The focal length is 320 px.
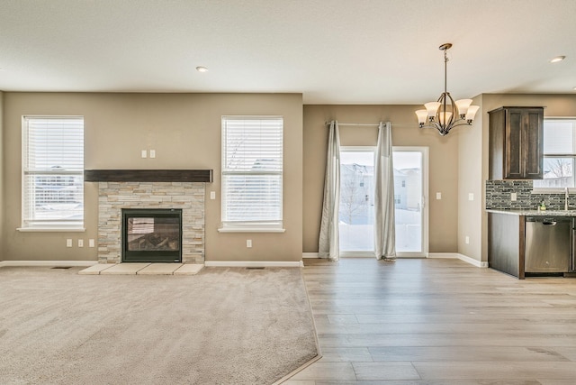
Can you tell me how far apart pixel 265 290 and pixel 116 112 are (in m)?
3.77

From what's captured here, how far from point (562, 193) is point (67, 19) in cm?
699

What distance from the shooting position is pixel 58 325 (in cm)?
292

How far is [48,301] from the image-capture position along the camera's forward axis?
352 centimetres

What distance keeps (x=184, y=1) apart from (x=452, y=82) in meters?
3.77

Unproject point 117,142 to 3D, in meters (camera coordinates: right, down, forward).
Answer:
(-2.78, -0.81, 5.19)

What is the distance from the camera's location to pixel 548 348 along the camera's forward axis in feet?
8.16

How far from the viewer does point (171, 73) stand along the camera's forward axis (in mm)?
4289

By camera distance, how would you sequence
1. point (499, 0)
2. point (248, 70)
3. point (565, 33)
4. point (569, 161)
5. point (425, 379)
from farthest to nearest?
point (569, 161)
point (248, 70)
point (565, 33)
point (499, 0)
point (425, 379)

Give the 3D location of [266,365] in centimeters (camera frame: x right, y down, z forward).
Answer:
(-15, 122, 225)

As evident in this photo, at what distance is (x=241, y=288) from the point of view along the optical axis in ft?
13.1

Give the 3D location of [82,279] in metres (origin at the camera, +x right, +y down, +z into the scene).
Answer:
(-2.82, 1.20, 4.38)

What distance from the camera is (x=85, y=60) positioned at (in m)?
3.90

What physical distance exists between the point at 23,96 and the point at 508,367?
23.3 ft

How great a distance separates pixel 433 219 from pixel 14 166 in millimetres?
7193

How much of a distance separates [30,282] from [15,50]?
9.48ft

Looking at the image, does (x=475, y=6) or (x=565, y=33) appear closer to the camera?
(x=475, y=6)

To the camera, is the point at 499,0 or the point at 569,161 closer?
the point at 499,0

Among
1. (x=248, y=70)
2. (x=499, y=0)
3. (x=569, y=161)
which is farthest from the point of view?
(x=569, y=161)

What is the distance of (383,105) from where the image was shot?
19.3 ft

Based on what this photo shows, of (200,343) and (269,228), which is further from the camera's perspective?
(269,228)

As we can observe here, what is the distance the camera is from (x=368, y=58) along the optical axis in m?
3.74

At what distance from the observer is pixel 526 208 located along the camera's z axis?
5.16 metres
